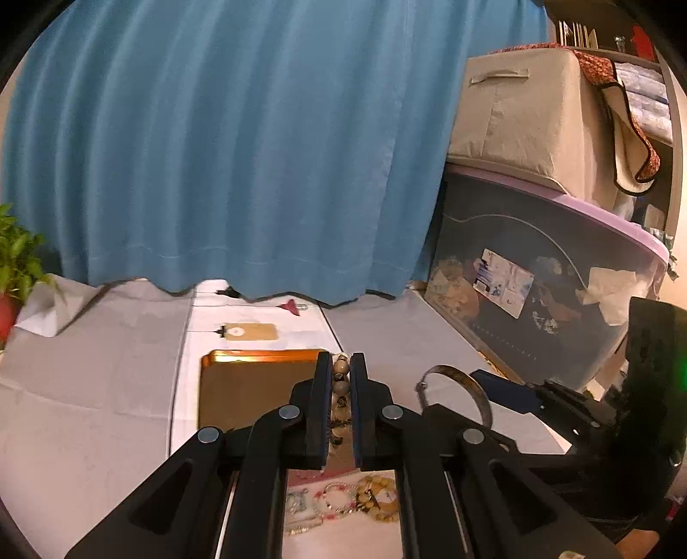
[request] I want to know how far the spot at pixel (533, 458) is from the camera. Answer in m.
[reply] about 0.078 meters
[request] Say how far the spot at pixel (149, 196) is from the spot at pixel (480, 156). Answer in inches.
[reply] about 29.5 inches
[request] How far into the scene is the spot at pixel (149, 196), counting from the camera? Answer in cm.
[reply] about 45.2 centimeters
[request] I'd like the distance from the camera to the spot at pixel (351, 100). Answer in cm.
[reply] about 45.2 centimeters
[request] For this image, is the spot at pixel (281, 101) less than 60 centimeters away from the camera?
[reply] yes
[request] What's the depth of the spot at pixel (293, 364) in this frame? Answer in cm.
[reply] about 47.5 centimeters
